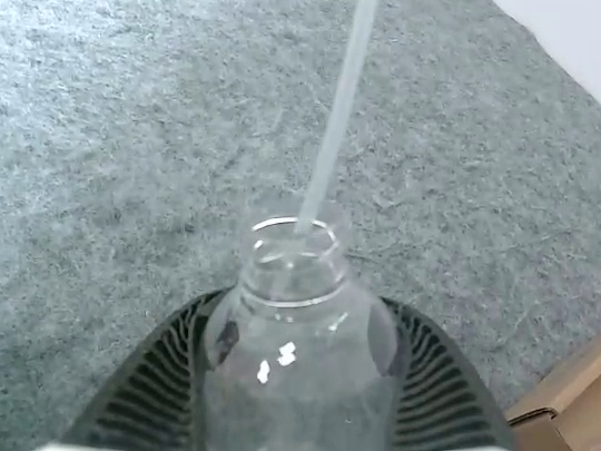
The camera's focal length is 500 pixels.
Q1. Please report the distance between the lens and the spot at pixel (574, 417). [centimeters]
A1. 25.4cm

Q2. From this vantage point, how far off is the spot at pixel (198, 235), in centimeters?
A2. 25.3cm

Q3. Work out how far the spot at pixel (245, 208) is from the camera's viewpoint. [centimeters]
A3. 26.7cm

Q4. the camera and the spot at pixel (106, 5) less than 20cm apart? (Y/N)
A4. N

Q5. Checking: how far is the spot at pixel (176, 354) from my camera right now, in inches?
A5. 4.1in

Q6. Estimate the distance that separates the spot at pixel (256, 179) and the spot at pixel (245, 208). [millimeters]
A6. 21mm

